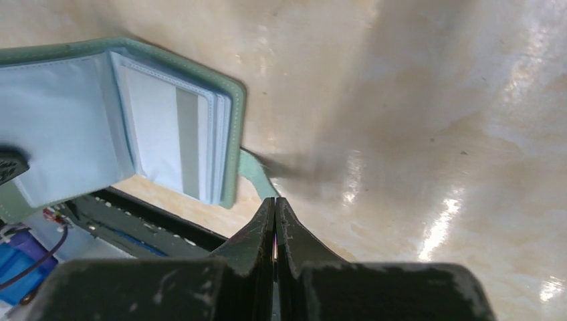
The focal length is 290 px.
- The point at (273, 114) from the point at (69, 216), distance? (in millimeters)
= 446
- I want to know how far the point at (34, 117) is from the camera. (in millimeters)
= 146
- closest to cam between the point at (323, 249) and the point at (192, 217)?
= point at (323, 249)
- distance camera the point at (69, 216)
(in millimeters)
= 435
